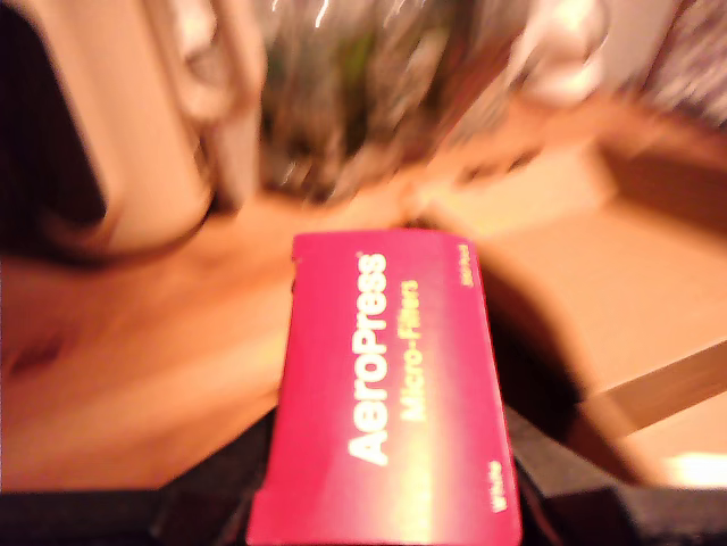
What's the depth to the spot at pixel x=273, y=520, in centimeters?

7.4 centimeters

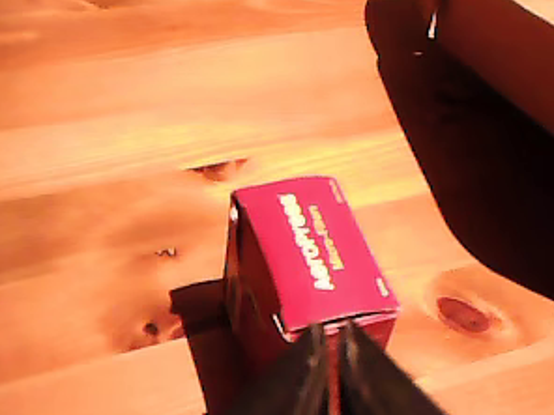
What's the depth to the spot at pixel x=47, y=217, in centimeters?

37.8 centimeters

